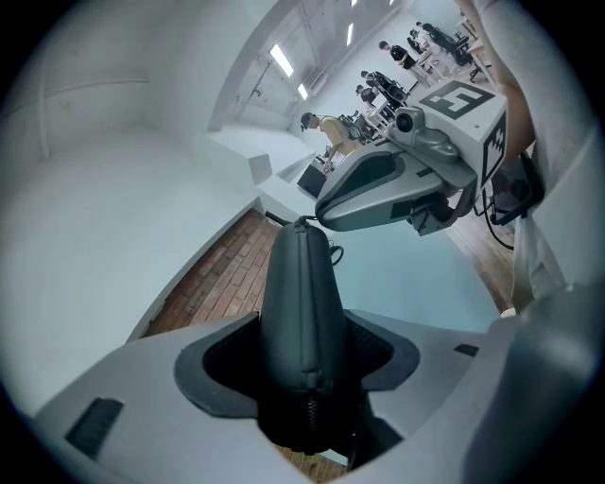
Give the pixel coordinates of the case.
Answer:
[300,283]

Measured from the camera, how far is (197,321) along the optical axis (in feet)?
1.756
